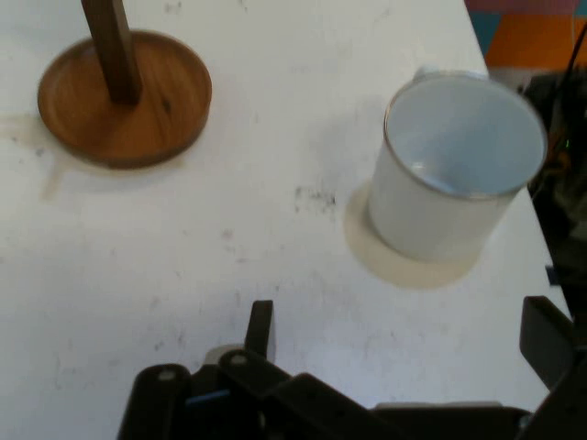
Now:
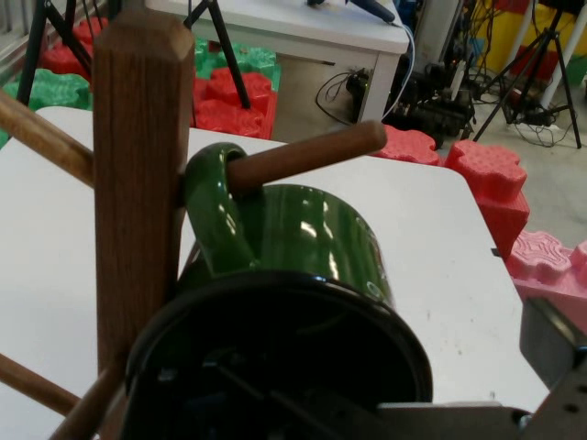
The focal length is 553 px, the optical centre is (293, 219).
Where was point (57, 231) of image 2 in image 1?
out of view
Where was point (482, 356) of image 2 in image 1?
out of view
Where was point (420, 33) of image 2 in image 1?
out of view
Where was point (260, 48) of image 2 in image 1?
out of view
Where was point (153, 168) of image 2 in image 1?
out of view
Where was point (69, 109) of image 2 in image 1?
out of view
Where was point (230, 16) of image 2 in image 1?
out of view
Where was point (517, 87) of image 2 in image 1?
out of view
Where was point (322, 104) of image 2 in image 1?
out of view
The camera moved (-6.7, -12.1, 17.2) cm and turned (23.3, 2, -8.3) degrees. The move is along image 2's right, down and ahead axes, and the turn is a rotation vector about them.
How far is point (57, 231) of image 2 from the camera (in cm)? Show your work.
In image 1: out of view, so can't triangulate
Estimated depth ≈ 56.6 cm
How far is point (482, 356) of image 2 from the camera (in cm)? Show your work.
In image 1: out of view, so can't triangulate
Estimated depth ≈ 51.7 cm
